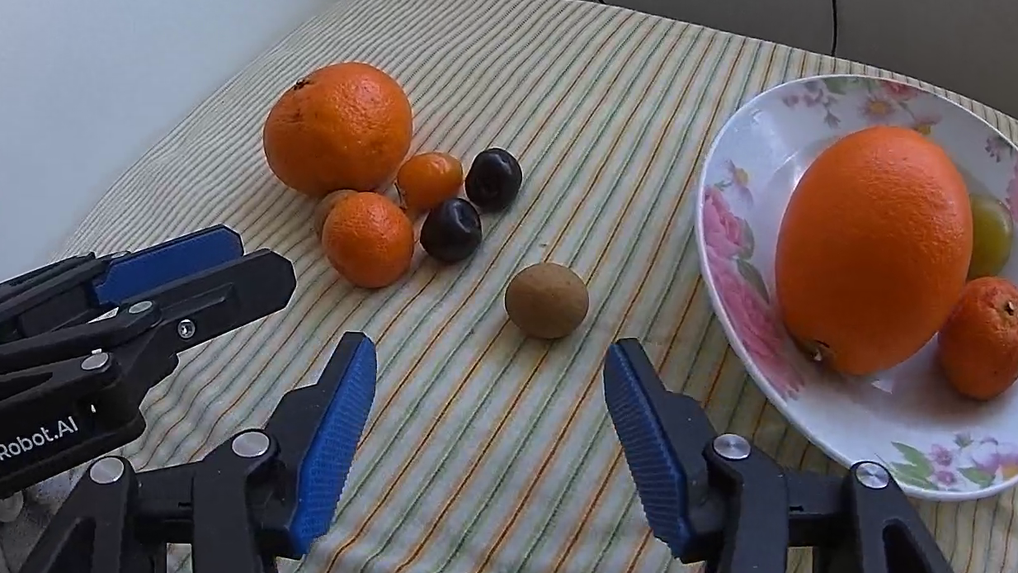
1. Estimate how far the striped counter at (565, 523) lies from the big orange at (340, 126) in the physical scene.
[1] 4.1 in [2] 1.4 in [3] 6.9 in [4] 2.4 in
[3] 6.9 in
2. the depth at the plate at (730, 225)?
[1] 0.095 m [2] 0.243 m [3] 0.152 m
[3] 0.152 m
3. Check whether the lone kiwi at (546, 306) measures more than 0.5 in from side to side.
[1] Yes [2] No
[1] Yes
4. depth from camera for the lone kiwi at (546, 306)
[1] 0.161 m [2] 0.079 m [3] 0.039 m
[1] 0.161 m
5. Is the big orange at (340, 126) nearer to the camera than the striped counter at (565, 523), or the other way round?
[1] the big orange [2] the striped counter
[2] the striped counter
